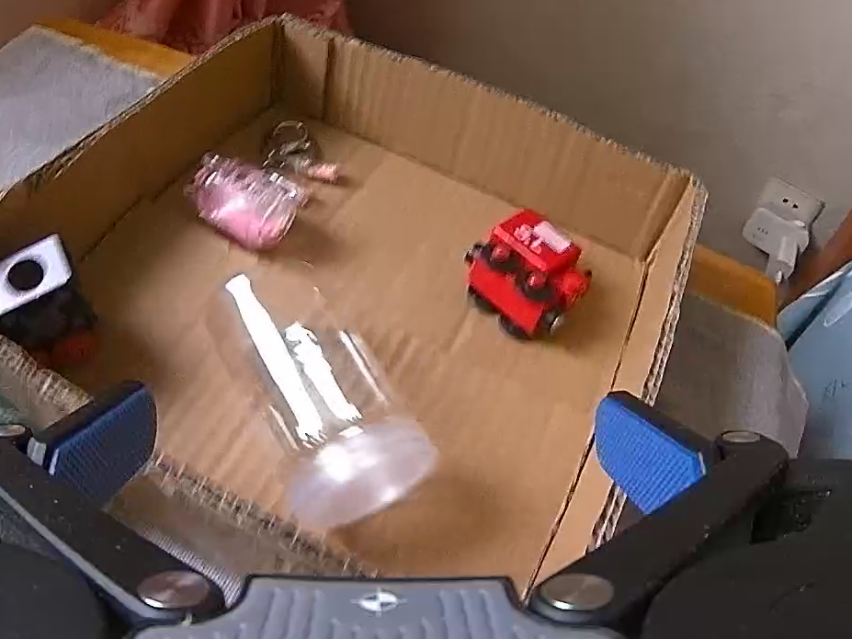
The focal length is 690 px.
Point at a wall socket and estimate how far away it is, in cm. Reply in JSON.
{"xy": [794, 199], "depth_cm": 80.1}
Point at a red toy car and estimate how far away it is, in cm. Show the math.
Location: (528, 274)
Opposite edges: (485, 239), (568, 309)
Size in pixels = √((568 − 485)² + (309 − 239)²) = 109 px
Actual size ≈ 4.9 cm
Depth = focal length × actual size ÷ size in pixels = 690 × 4.9 ÷ 109 = 31.0 cm
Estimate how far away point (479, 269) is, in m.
0.310
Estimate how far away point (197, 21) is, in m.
0.690
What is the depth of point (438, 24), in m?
0.938
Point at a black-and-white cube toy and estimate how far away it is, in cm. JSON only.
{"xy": [35, 288], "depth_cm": 23.7}
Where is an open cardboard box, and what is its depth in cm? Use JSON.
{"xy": [664, 302], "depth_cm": 26.0}
